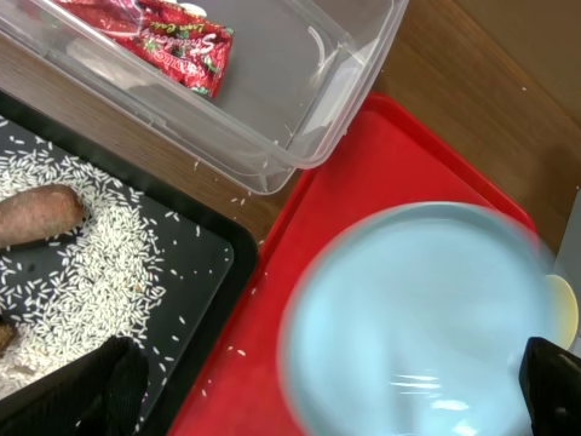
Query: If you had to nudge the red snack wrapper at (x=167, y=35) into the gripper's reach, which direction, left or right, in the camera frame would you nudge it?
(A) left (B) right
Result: B
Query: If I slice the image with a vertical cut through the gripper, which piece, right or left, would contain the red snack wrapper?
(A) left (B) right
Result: A
